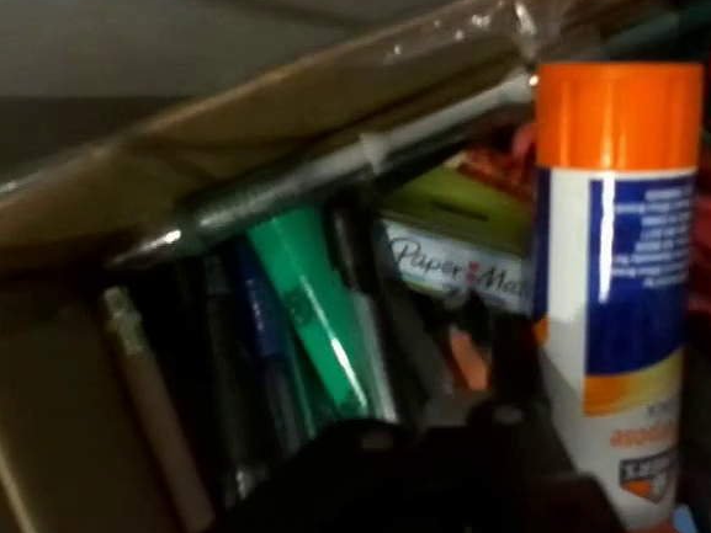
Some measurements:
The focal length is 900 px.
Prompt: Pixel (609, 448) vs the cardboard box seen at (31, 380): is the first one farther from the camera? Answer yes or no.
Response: No

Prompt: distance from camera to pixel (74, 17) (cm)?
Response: Approximately 15.6 cm.

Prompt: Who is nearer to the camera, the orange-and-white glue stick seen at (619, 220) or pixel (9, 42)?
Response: The orange-and-white glue stick seen at (619, 220) is closer.

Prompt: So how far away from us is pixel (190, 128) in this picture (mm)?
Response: 146 mm.

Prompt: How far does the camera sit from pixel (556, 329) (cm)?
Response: Roughly 14.0 cm from the viewpoint.

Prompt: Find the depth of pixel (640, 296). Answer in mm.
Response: I'd estimate 134 mm.

